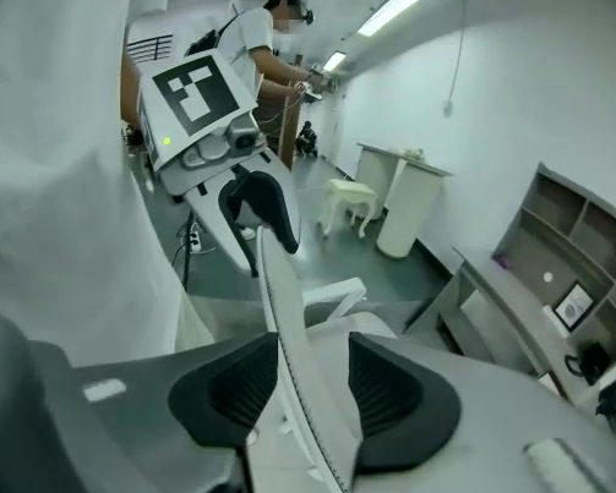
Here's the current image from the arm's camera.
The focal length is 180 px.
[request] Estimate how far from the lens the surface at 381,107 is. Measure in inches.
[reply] Looks like 86.2 in.
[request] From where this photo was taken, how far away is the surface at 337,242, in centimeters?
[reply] It's about 150.6 cm away.
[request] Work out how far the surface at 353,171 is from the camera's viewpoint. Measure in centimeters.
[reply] The camera is 318.8 cm from the surface at 353,171.
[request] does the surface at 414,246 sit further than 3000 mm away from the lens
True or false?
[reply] False
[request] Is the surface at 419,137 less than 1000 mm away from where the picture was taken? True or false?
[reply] False
